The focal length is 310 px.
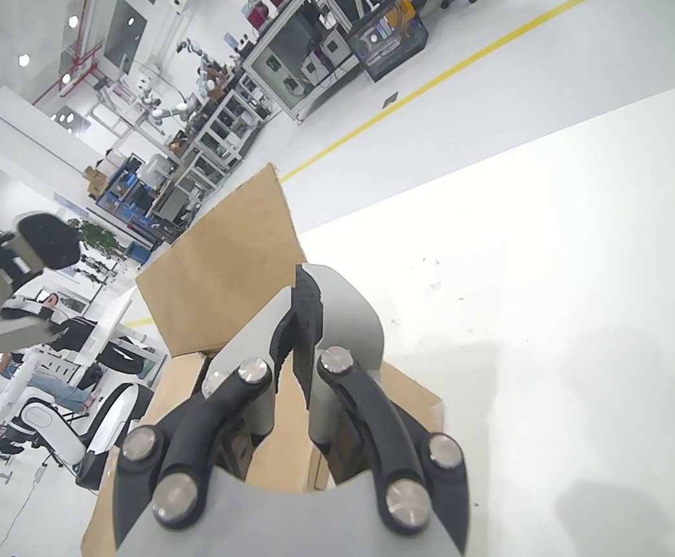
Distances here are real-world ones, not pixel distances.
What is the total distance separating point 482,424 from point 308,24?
3833 millimetres

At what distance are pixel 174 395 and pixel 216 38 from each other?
602.2 cm

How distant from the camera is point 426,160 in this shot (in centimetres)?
161.4

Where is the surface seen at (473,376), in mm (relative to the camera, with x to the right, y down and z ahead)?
(123, 90, 291)

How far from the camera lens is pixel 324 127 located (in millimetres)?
2900

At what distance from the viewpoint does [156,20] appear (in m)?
4.628

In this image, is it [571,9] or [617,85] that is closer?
[617,85]

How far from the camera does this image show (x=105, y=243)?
4850 mm

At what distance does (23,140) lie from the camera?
13.334ft

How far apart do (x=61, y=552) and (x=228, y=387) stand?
3422mm

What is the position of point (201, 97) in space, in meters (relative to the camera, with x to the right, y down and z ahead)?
(-2.041, -2.722, 4.424)

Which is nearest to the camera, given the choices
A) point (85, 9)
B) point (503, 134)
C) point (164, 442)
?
point (164, 442)

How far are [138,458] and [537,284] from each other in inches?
13.15

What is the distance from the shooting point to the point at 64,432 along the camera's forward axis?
1.591m

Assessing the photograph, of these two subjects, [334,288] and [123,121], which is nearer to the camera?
[334,288]

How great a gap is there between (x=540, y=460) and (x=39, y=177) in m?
6.458

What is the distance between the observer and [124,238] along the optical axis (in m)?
4.938

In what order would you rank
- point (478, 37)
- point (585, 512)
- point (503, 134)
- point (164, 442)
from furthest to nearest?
point (478, 37) → point (503, 134) → point (585, 512) → point (164, 442)

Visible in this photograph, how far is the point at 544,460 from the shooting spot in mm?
224

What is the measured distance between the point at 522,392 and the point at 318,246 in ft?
1.423

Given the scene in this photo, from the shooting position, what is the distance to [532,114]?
1.311m

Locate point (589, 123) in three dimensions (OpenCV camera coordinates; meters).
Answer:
(0.277, -0.170, 0.355)
